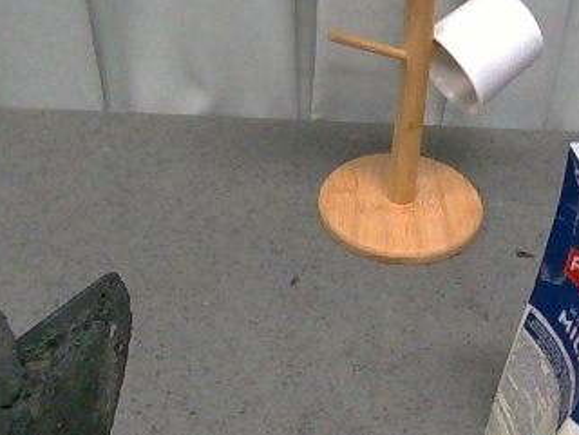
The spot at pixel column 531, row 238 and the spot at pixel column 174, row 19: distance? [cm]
35.9
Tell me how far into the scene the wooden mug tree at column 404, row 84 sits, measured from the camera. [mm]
501
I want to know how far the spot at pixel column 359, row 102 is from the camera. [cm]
67.6
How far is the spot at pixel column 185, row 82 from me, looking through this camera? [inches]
26.7
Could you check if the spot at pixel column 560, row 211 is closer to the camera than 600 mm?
yes
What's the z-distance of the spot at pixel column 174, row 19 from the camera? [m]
0.643
